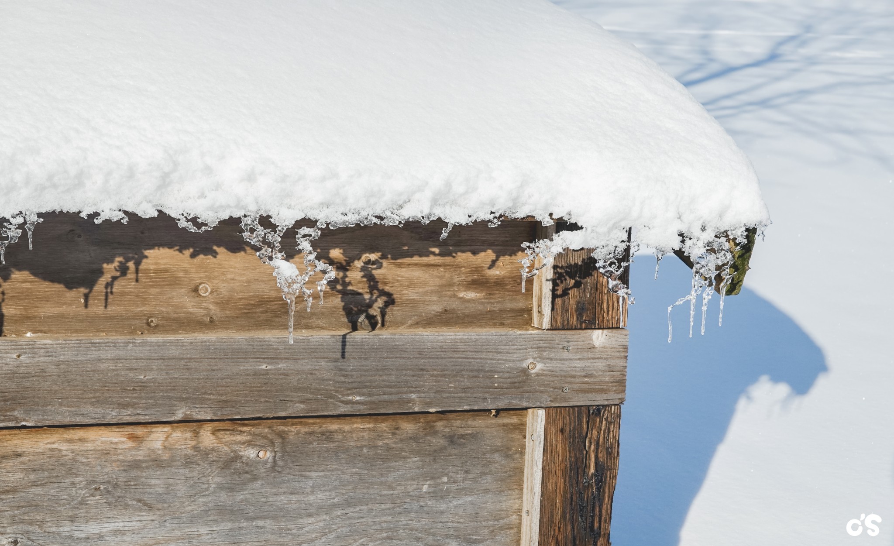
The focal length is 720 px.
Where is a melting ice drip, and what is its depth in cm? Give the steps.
Location: (287, 268)
Endpoints: (256, 216), (321, 304)
Size in the image = sqrt((321 - 256)^2 + (304 - 216)^2) = 109 px
Physical size ≈ 19.0 cm
Depth = focal length * physical size / size in the image = 720 * 19.0 / 109 = 125.5 cm
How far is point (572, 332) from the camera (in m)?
1.47
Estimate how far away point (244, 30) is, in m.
1.28
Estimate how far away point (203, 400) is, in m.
1.38
